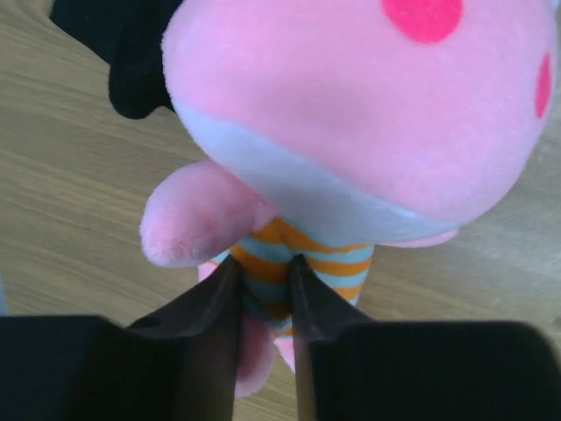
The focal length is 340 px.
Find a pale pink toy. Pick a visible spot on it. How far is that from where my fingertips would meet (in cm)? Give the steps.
Where the fingertips would meet: at (268, 258), depth: about 14.9 cm
Pale pink toy: at (371, 122), depth: about 7.0 cm
Forward = object depth - fingertip depth = 7.0 - 14.9 = -7.9 cm
Right of the fingertips: about 2.4 cm
Down from the fingertips: about -3.8 cm
Straight-line distance = sqrt(forward^2 + right^2 + down^2) = sqrt((-7.9)^2 + 2.4^2 + (-3.8)^2) = 9.1 cm
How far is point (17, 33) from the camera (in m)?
0.186
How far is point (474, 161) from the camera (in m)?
0.074
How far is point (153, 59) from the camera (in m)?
0.133
